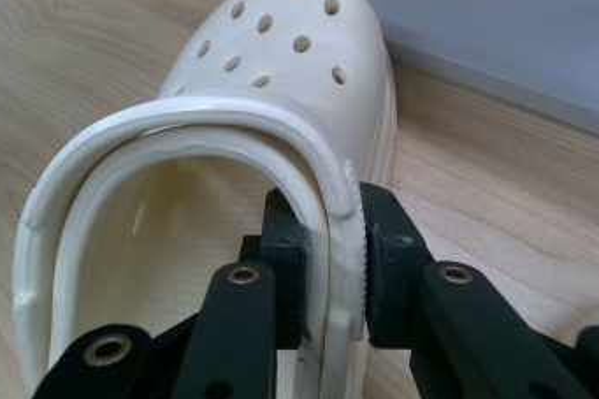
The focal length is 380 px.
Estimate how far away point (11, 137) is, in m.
0.25
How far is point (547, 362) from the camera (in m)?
0.05
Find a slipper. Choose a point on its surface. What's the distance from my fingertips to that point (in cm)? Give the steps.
Where the fingertips would meet: at (326, 217), depth ≈ 11.2 cm
Slipper: at (269, 116), depth ≈ 7.8 cm
Ahead = object depth - fingertip depth = 7.8 - 11.2 = -3.4 cm
Right of the fingertips ≈ -1.4 cm
Down from the fingertips ≈ -2.2 cm
Distance = √(ahead² + right² + down²) = √((-3.4)² + (-1.4)² + (-2.2)²) = 4.3 cm
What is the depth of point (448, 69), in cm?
18.8
